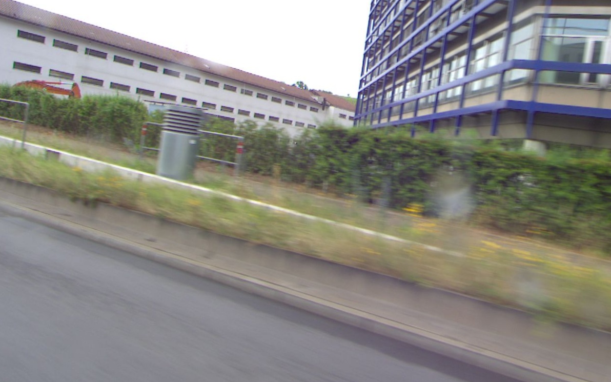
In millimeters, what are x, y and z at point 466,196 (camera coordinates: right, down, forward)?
(3872, 137, 11772)

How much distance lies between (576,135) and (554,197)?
5395mm

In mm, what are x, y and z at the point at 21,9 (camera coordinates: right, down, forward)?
(-32273, -20117, 61955)

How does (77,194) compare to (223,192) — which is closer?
(77,194)

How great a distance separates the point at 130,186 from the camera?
987cm

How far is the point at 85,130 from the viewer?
893 inches

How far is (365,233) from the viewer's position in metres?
7.37

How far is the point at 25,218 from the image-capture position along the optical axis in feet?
29.8

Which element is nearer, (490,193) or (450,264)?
(450,264)

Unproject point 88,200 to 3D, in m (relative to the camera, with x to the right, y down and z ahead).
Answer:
(-3.49, 0.13, 8.77)

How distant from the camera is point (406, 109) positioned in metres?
31.6

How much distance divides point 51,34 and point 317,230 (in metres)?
62.9

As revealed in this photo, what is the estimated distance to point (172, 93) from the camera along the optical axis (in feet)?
244

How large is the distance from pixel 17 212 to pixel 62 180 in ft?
2.74

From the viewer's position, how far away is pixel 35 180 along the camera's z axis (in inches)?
402

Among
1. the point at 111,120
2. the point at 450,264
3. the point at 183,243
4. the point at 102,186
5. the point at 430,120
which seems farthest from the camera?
the point at 430,120

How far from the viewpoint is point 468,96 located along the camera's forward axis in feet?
66.9

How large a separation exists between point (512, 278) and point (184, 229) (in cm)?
453

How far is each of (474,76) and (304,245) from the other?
53.8ft

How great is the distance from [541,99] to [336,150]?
6.78 meters

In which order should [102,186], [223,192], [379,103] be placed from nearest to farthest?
[102,186], [223,192], [379,103]

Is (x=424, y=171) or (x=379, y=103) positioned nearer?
(x=424, y=171)

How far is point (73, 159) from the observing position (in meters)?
12.8
